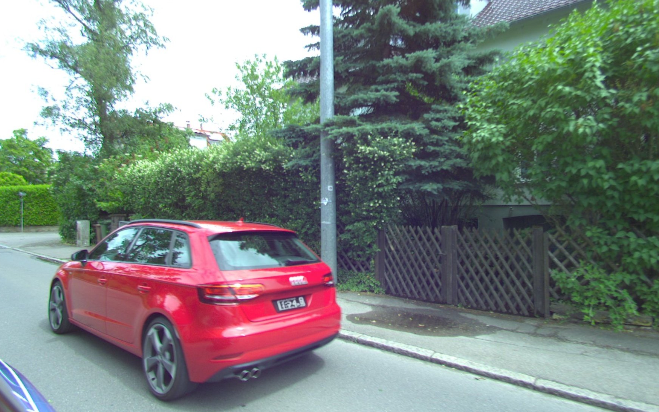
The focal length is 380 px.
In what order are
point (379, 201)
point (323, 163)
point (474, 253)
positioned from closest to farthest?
point (474, 253) < point (379, 201) < point (323, 163)

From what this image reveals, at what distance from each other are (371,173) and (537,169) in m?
2.67

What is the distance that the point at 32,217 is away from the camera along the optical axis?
27125 millimetres

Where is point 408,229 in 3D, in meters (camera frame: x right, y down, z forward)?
(1.36, 0.39, 6.51)

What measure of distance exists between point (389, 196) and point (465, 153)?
170cm

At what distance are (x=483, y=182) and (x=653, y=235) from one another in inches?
112

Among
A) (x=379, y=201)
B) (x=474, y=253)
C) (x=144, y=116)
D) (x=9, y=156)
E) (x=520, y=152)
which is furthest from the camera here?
(x=9, y=156)

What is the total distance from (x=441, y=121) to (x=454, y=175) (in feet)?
3.23

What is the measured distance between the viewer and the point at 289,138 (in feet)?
25.7

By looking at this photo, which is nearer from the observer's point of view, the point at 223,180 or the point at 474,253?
the point at 474,253

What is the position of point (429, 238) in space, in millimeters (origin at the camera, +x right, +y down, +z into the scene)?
(1681, 531, 6361)

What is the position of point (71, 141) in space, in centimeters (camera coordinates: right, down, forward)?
(-1234, -300, 1768)

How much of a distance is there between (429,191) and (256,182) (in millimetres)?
3963

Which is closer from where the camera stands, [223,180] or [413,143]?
[413,143]

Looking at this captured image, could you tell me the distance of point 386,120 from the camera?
256 inches

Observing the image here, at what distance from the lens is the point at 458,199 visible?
38.5ft

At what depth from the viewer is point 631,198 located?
4530mm

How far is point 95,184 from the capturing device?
1537cm

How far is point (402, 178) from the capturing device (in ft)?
22.3

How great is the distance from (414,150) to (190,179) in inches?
261

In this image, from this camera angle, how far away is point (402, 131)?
676 cm

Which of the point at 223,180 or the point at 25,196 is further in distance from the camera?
the point at 25,196

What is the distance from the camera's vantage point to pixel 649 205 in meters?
4.42
